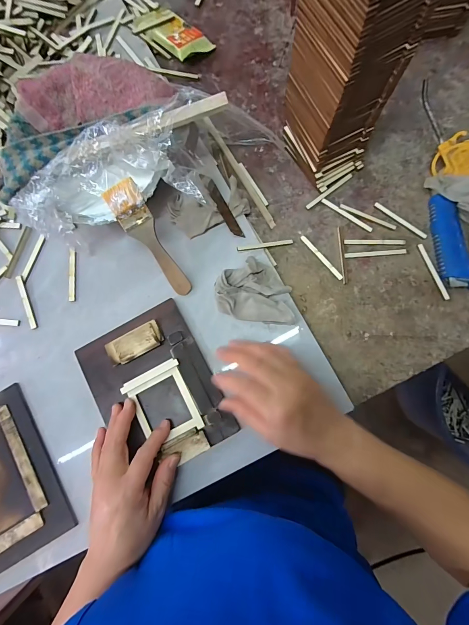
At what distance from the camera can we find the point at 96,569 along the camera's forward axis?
29.2 centimetres

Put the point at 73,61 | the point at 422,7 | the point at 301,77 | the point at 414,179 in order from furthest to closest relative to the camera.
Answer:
the point at 414,179 → the point at 73,61 → the point at 301,77 → the point at 422,7

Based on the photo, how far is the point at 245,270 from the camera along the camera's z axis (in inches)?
14.39

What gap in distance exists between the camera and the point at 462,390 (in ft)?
2.960

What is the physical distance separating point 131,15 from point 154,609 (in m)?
0.752

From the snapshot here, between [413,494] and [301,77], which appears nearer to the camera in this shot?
[413,494]

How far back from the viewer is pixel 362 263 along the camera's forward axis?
1.281ft

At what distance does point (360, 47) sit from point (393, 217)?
215 mm

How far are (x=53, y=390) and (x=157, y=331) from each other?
0.519ft

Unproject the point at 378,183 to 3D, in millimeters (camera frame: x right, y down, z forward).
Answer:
(202, -181, 407)

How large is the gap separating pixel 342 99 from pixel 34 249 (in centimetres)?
43.4

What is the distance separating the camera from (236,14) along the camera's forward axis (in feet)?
1.537

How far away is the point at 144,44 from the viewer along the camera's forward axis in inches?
18.00

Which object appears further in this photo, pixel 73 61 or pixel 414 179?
pixel 414 179

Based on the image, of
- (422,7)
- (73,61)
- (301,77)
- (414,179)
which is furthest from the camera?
(414,179)

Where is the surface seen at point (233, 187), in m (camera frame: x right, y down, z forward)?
(-0.001, -0.175, 0.405)

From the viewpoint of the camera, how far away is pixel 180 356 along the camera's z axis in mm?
367

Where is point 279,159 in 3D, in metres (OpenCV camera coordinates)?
(0.066, -0.225, 0.426)

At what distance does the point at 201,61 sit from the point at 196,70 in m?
0.017

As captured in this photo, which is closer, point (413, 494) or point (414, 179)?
point (413, 494)

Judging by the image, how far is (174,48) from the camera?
43.6 cm

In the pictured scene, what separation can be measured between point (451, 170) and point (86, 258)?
50.6 centimetres

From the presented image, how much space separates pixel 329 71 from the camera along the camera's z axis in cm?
26.8
